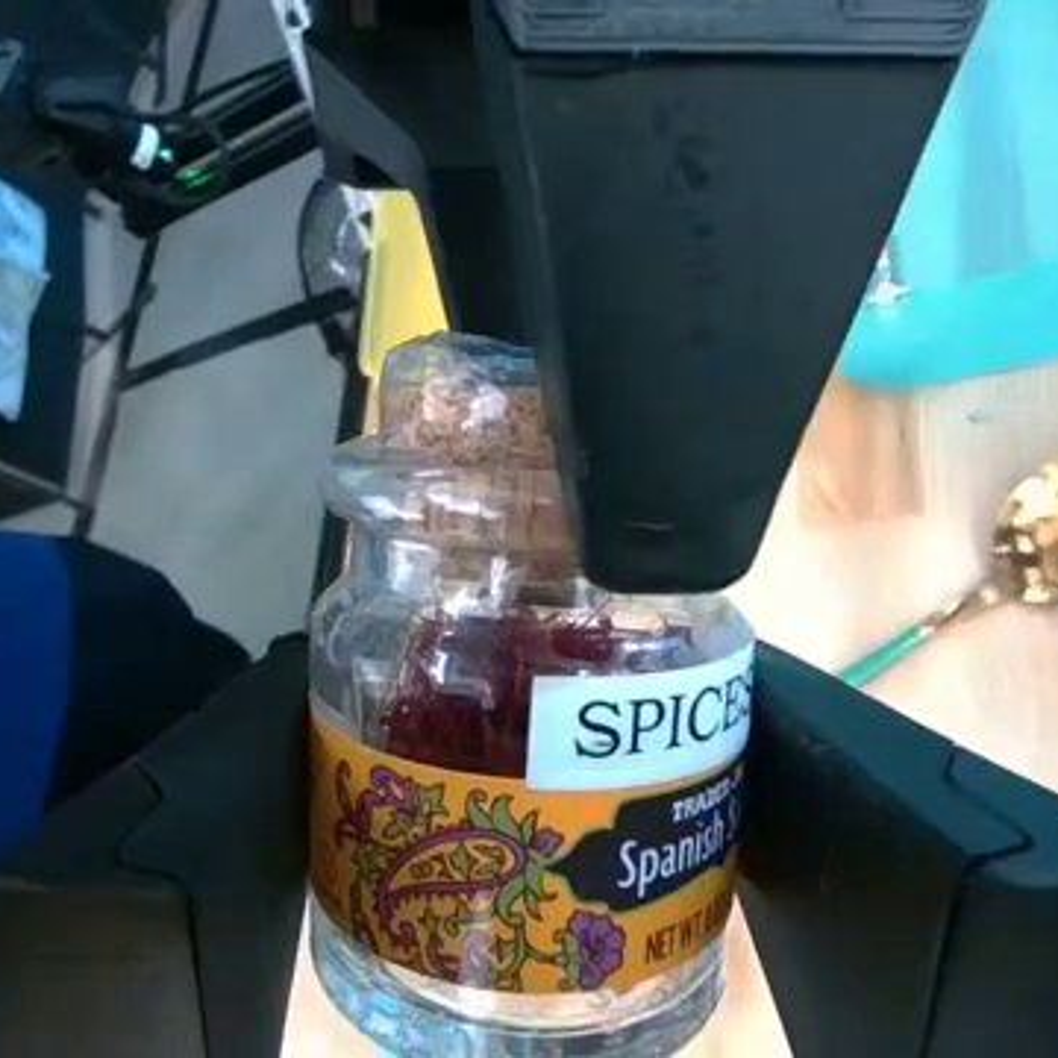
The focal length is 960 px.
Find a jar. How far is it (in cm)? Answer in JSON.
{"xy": [533, 700], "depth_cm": 7.3}
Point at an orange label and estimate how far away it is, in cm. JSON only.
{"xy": [512, 886], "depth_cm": 7.5}
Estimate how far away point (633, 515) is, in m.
0.067
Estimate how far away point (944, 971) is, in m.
0.061
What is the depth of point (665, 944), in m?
0.078
